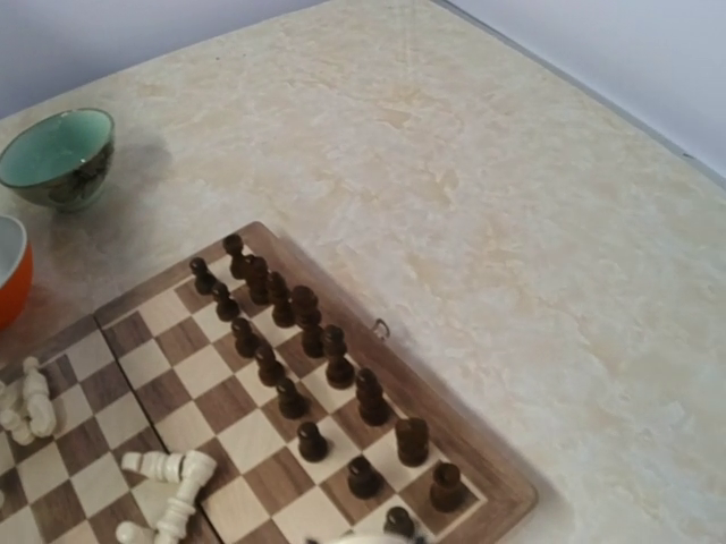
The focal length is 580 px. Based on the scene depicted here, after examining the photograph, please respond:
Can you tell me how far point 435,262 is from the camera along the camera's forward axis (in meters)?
0.43

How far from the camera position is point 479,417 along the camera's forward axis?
1.119 feet

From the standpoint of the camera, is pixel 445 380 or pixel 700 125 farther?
pixel 700 125

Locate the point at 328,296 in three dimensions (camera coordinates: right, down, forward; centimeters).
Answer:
(-2.0, 1.6, 38.8)

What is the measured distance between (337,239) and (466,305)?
119 mm

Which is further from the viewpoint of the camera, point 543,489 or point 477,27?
point 477,27

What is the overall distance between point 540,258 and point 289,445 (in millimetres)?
231

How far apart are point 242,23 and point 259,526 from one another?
71.6cm

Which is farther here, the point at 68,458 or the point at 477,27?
the point at 477,27

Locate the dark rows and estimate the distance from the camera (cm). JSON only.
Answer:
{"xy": [306, 340], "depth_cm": 34.5}

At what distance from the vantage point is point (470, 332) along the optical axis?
38.4 centimetres

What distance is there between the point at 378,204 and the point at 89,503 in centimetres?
31.2

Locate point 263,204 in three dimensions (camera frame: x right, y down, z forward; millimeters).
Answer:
(-81, -59, 496)

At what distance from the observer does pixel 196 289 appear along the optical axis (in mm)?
401

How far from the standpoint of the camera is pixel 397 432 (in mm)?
281

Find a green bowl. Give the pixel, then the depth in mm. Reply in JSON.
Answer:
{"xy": [57, 153], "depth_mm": 532}

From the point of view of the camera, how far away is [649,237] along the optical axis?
42.4 centimetres

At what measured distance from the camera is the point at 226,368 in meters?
0.35

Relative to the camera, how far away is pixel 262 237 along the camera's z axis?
1.420 ft
